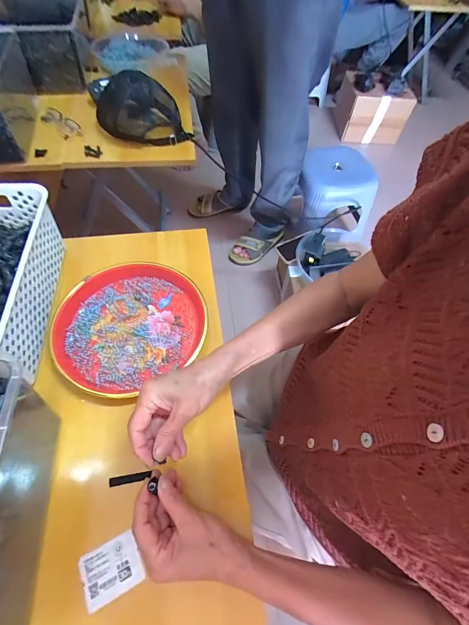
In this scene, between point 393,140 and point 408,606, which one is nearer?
point 408,606

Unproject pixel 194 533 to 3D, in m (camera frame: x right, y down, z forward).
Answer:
(-0.039, 0.215, 0.291)

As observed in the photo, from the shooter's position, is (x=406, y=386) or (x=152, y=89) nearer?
(x=406, y=386)

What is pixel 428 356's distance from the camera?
8.19 inches

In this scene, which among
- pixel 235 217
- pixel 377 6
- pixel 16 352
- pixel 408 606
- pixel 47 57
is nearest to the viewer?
pixel 408 606

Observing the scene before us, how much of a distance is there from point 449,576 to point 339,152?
1.23m

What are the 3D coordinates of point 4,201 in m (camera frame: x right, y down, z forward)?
(-0.363, -0.175, 0.472)

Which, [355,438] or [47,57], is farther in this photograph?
[47,57]

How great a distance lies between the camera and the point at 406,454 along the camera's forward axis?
217 millimetres

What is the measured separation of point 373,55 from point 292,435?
220.3 centimetres

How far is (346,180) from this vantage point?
1044 mm

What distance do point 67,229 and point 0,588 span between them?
1.59 meters

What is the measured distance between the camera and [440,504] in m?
0.19

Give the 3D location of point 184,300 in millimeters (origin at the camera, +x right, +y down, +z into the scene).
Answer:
(-83, -20, 493)

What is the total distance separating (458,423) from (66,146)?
0.86 meters

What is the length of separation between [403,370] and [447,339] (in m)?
0.04

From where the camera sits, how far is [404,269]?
0.774 feet

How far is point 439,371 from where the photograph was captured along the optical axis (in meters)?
0.20

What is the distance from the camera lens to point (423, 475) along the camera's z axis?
20.5cm

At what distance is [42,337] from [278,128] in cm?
83.6

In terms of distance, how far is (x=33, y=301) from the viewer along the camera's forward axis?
1.353 ft

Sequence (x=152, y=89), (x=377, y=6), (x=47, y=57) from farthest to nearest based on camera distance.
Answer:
1. (x=377, y=6)
2. (x=47, y=57)
3. (x=152, y=89)

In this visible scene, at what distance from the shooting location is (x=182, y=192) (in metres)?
1.41
